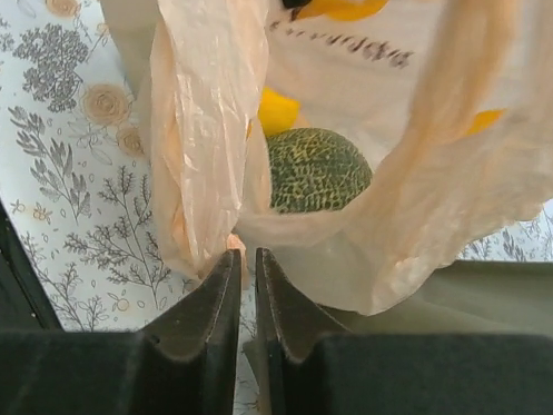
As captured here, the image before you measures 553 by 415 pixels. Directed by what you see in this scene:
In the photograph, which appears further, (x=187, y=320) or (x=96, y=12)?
(x=96, y=12)

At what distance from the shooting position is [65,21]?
379mm

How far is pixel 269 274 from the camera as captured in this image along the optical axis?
11.9 centimetres

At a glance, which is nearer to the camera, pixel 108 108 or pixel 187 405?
pixel 187 405

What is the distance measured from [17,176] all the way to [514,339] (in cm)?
36.9

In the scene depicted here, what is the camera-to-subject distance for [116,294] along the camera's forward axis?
1.102 ft

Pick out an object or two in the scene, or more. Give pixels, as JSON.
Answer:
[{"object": "netted green melon", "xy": [315, 169]}, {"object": "bag", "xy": [196, 100]}, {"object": "yellow fruit", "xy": [276, 110]}]

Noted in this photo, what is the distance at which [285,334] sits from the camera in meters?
0.079

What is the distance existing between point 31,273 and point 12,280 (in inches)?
0.54

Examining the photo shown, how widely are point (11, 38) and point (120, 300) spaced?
242 mm

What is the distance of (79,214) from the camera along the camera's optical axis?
34.1 centimetres

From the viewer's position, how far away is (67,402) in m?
0.030

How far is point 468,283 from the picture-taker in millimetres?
357

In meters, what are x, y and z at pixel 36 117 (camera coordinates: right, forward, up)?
(-0.198, 0.347, 0.074)

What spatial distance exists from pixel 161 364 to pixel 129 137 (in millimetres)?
360

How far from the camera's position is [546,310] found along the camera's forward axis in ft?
0.917

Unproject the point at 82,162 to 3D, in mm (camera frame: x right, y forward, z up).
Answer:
(-160, 353, 37)

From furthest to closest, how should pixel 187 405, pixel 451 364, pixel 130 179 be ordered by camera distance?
1. pixel 130 179
2. pixel 187 405
3. pixel 451 364
